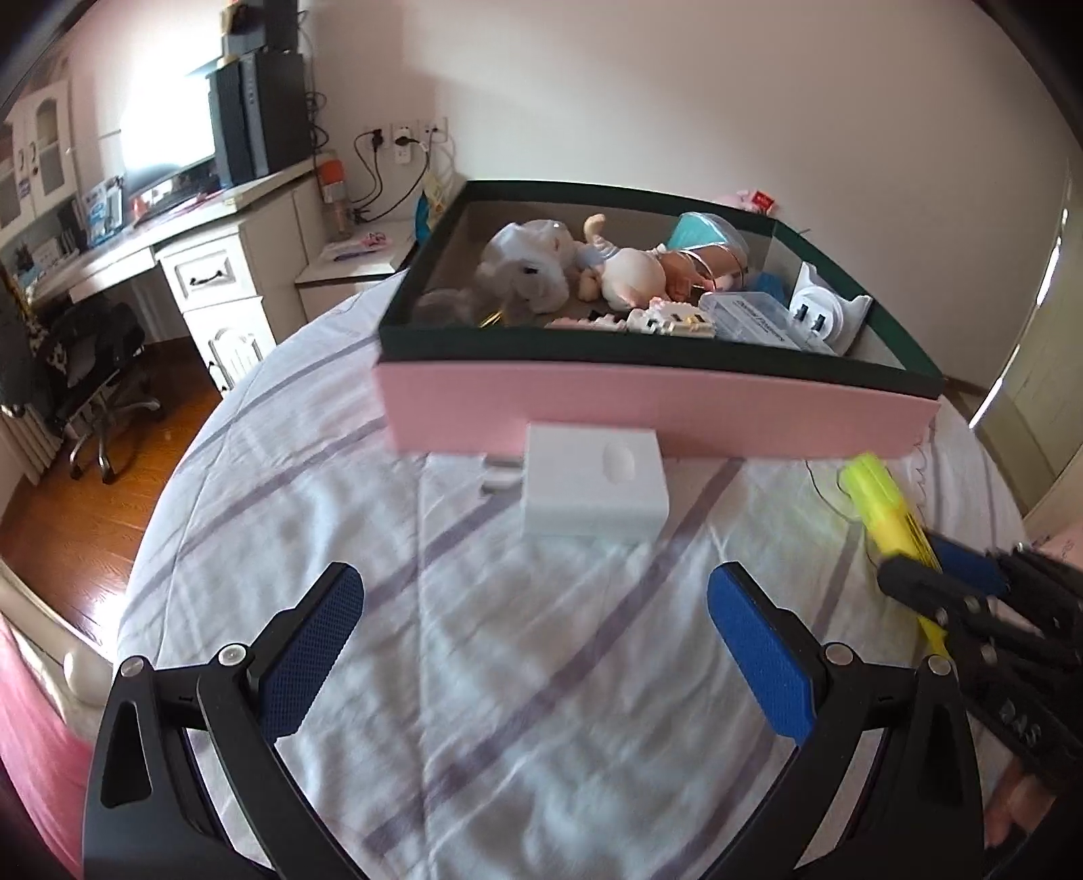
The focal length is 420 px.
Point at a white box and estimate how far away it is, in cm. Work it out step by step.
Pixel: (594, 488)
Edges: (522, 480), (667, 488)
Apparent span = √((667 − 522)² + (488 − 480)²) = 145 px
Real span ≈ 5.0 cm
Distance = focal length × real span / apparent span = 420 × 5.0 / 145 = 14.5 cm
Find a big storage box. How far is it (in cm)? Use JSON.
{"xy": [650, 413], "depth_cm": 15.2}
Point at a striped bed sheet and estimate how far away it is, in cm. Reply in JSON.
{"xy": [474, 677], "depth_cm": 10.9}
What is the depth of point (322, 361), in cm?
20.6
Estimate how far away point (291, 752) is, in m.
0.084
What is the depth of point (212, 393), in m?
1.249
